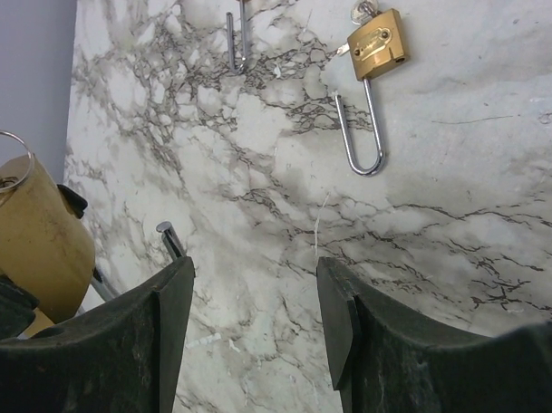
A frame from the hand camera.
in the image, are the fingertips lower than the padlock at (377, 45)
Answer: yes
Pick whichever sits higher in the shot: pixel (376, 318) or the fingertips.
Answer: the fingertips
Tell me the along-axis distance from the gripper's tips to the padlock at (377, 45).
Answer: 10.9 centimetres
